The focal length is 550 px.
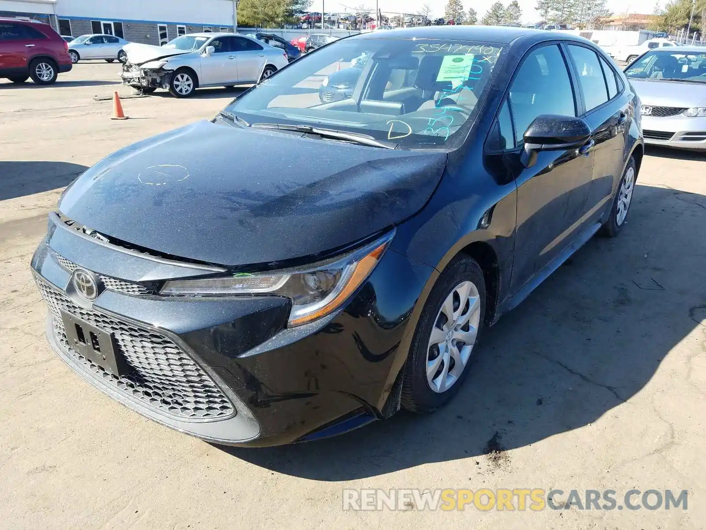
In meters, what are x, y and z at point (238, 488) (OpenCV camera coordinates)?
(-0.46, 0.90, 2.24)

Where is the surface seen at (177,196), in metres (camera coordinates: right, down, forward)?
(-0.70, -0.27, 2.22)

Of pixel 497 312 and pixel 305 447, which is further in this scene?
pixel 497 312

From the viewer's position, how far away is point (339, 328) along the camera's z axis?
193 cm

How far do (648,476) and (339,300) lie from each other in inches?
61.3

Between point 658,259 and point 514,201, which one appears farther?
point 658,259

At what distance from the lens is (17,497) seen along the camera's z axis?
7.07 ft

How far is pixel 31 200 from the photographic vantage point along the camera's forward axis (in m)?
5.75

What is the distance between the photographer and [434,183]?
2.37m

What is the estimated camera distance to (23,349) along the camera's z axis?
3.10 meters

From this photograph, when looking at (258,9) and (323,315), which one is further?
(258,9)

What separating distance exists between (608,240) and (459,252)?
3.17 m

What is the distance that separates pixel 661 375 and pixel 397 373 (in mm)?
1752

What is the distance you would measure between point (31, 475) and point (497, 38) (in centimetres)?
319

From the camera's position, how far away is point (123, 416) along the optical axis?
262cm

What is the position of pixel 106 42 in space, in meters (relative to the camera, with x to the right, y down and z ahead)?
(-13.24, -11.94, 29.77)

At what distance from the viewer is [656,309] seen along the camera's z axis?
377cm

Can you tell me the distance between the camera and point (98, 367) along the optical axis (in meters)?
2.25

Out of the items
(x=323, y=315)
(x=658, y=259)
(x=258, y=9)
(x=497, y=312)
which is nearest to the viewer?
(x=323, y=315)

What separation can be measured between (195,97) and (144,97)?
128cm

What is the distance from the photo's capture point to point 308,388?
1.97 metres

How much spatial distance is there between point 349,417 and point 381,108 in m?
1.76

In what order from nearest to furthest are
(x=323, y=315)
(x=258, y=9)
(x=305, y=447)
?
(x=323, y=315), (x=305, y=447), (x=258, y=9)
